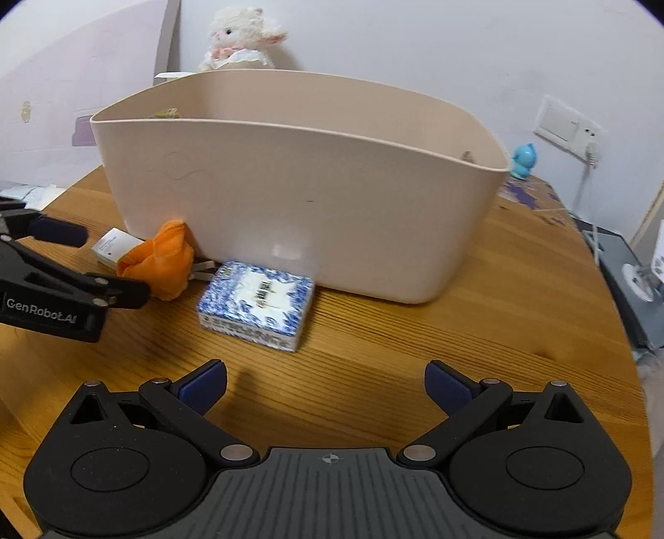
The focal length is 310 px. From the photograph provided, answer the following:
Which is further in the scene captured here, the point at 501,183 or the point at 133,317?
the point at 133,317

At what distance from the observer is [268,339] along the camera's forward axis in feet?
0.569

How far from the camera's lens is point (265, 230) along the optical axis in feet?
0.567

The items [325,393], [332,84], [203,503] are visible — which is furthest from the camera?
[332,84]

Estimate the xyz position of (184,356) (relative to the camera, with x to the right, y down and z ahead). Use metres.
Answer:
(-0.089, 0.038, 0.167)

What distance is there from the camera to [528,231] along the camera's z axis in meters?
0.326

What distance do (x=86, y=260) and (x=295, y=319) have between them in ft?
0.662

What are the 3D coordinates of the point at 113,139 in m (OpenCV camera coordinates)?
(-0.136, -0.095, 0.139)

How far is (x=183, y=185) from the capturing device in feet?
0.514

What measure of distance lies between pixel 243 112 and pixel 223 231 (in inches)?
7.90

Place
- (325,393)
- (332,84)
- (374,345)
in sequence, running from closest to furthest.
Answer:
(325,393) → (374,345) → (332,84)

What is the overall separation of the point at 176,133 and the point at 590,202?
0.746 m

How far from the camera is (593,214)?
499mm

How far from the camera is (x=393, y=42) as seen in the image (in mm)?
408

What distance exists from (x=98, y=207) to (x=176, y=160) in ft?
0.679

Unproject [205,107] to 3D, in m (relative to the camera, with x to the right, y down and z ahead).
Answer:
(-0.142, -0.206, 0.280)

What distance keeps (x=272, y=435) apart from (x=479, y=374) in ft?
0.443

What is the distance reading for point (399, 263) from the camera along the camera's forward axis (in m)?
0.176

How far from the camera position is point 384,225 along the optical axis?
15.6 centimetres

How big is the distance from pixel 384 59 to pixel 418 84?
0.257 ft

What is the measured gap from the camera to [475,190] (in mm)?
133

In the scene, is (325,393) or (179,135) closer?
(179,135)

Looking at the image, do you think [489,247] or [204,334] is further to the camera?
[489,247]
